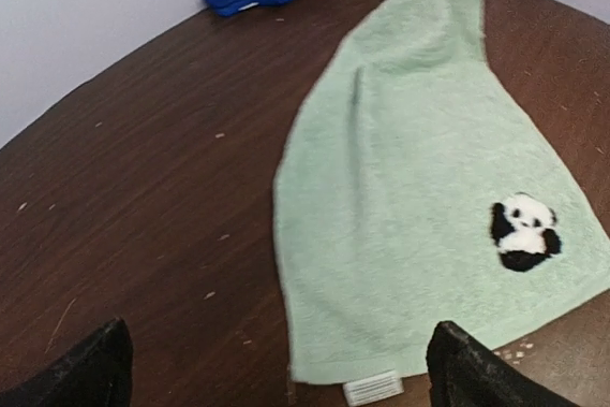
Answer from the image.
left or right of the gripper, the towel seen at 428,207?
right
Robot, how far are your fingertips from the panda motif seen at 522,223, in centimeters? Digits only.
21.5
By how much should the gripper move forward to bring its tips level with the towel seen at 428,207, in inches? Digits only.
5.8
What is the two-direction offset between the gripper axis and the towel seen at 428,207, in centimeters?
10.8 right, 4.6 down
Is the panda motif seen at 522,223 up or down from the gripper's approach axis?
down
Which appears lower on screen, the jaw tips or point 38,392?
point 38,392
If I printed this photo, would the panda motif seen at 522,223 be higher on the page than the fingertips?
yes
